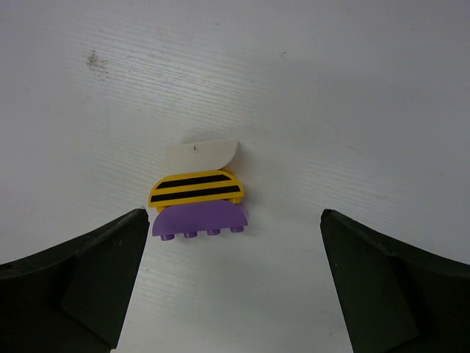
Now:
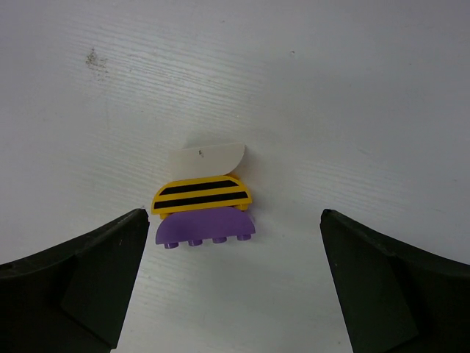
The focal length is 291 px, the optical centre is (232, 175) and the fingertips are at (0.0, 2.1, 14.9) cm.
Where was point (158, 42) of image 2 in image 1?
[156, 44]
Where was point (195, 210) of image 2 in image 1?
[190, 203]
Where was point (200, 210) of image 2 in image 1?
[194, 203]
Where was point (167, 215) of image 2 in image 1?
[164, 208]
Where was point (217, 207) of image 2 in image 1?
[210, 200]
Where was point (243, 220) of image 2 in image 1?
[236, 213]
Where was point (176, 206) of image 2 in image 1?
[172, 199]
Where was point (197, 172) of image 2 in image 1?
[192, 167]
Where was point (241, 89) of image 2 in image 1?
[235, 88]
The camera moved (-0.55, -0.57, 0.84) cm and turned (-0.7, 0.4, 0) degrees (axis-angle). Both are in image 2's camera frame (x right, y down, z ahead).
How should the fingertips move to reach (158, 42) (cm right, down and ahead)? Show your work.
Match in image 1: (156, 44)
Lens distortion: small
Without the rotation = (156, 44) rotated by (0.7, -0.4, 0) degrees = (153, 39)
Shift in x = 153 - 158 = -5 px, too small to triangulate
Estimated depth ≈ 20.3 cm
Right of the camera = (x - centre x) × depth / focal length = (158 - 232) × 20.3 / 291 = -5.2 cm
Down from the camera = (y - centre y) × depth / focal length = (42 - 175) × 20.3 / 291 = -9.3 cm
From the fingertips = (right, down, depth) - fingertips = (-5.2, -9.3, 20.3) - (0.0, 2.1, 14.9) = (-5.2, -11.4, 5.4) cm
Between the fingers? no
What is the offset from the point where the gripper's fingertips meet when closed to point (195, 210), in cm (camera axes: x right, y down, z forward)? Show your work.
Match in image 1: (190, 203)
Lens distortion: small
Without the rotation = (190, 203) rotated by (0.7, -0.4, 0) degrees = (188, 199)
Shift in y = 199 - 210 = -11 px
Pixels from centre = 199 - 175 = 24 px
Depth = (focal length × move down - pixels from centre × move ahead) / shift = (291 × (-0.57) - 24 × 0.84) / (-11) = (-165.87 - 20.16) / (-11) = -186.03 / (-11) = 16.9 cm
Right of the camera = (x - centre x) × depth / focal length = (195 - 232) × 16.9 / 291 = -2.1 cm
Down from the camera = (y - centre y) × depth / focal length = (210 - 175) × 16.9 / 291 = 2.0 cm
From the fingertips = (right, down, depth) - fingertips = (-2.1, 2.0, 16.9) - (0.0, 2.1, 14.9) = (-2.1, -0.1, 2.0) cm
Between the fingers? maybe
